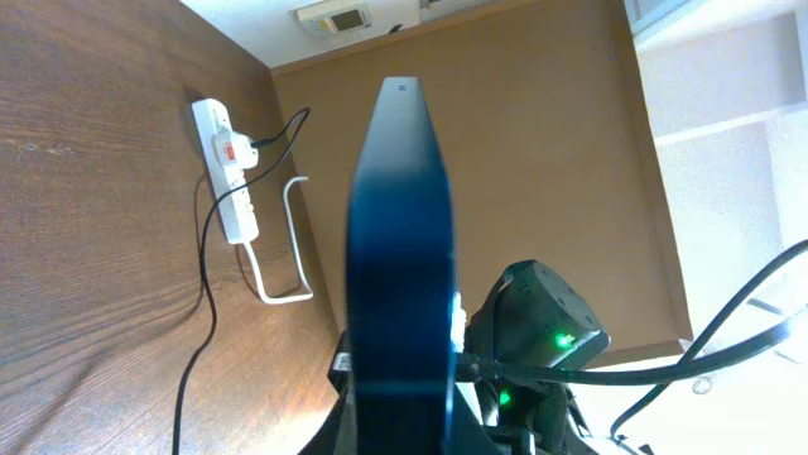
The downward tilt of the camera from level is 4°.
